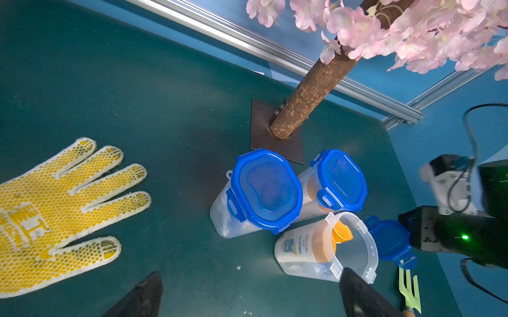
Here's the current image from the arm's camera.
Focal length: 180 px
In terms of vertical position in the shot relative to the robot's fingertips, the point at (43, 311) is further down.
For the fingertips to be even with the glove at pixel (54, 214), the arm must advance 0.110 m.
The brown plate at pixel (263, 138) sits 0.330 m from the gripper's fingertips.
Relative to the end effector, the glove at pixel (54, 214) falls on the left.
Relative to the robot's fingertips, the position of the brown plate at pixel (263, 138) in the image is higher.
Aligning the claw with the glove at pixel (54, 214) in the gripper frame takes 0.238 m left and 0.051 m down.
